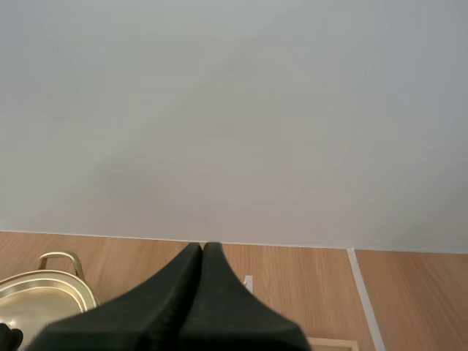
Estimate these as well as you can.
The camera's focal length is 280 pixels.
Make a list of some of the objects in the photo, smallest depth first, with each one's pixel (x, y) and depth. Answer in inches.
1. gold metal pot lid: [30, 301], 12.8 in
2. white plastic piece: [374, 330], 14.2 in
3. white plastic piece: [248, 283], 16.5 in

